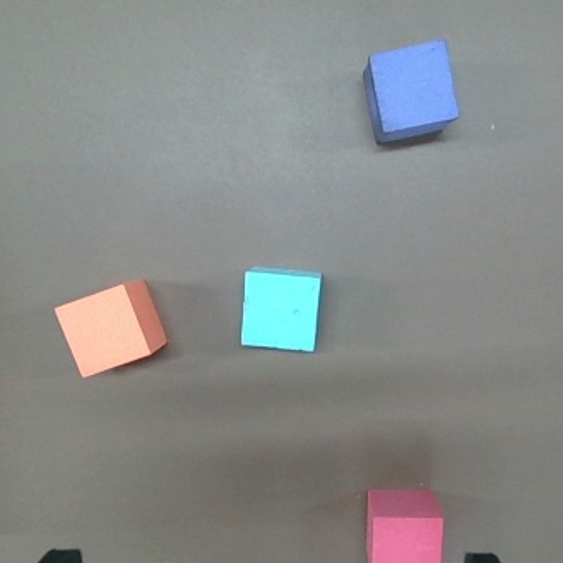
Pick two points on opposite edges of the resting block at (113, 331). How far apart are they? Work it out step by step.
True size ≈ 5.9 cm
Opposite edges: (99, 291), (124, 362)
Size in the image = √((124 − 99)² + (362 − 291)²) = 75 px
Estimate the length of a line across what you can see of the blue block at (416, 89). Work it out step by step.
True size ≈ 6.3 cm
Opposite edges: (368, 99), (452, 83)
Size in the image = √((452 − 368)² + (99 − 83)²) = 86 px
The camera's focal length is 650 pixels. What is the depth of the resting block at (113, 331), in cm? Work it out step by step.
Depth = focal length × true size / size in the image = 650 × 5.9 / 75 = 51.1 cm
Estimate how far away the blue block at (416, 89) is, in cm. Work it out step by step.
Depth = focal length × true size / size in the image = 650 × 6.3 / 86 = 47.6 cm
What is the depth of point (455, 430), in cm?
58.5
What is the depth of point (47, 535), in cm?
60.1
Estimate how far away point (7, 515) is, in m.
0.60
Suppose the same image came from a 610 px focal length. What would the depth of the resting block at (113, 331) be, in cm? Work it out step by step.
Depth = focal length × true size / size in the image = 610 × 5.9 / 75 = 48.0 cm
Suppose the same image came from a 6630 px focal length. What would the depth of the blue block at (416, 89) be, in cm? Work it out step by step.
Depth = focal length × true size / size in the image = 6630 × 6.3 / 86 = 485.7 cm
